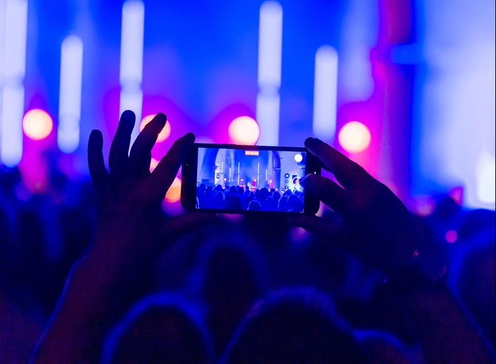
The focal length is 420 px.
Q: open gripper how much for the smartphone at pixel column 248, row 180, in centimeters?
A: 6.8 centimeters
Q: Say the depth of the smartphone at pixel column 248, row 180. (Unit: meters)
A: 0.426 meters
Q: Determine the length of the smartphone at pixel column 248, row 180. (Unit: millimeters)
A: 138 millimeters
